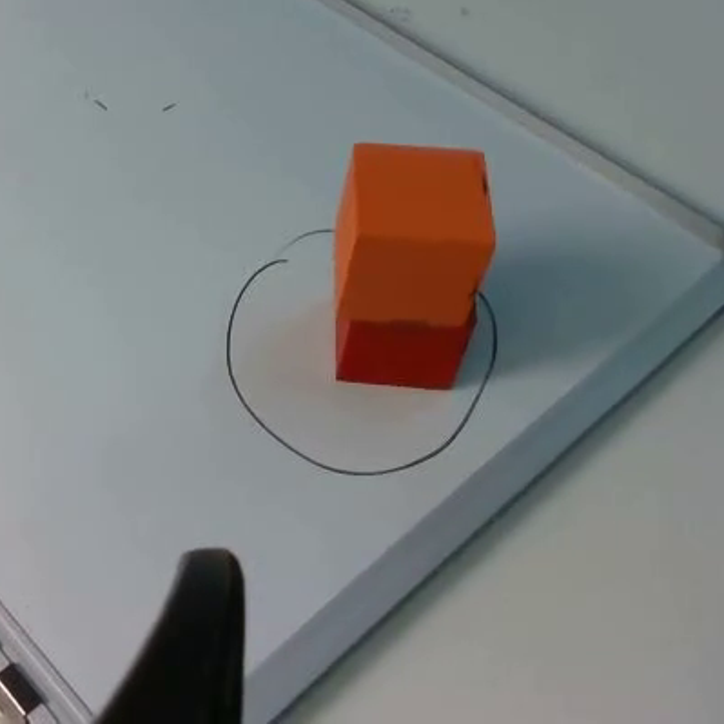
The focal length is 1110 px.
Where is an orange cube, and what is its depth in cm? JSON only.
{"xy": [416, 229], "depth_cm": 40.2}
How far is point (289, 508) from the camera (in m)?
0.439
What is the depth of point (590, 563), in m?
0.432
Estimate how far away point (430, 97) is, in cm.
60.9
